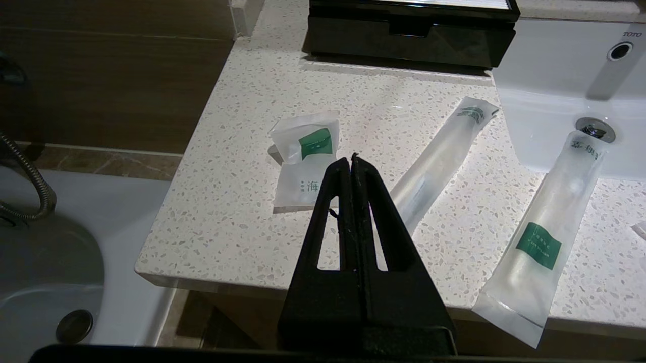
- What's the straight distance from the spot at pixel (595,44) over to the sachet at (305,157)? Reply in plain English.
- Around 539 millimetres, point to point.
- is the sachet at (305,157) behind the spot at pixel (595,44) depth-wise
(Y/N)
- N
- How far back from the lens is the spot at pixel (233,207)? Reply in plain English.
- 279 millimetres from the camera.
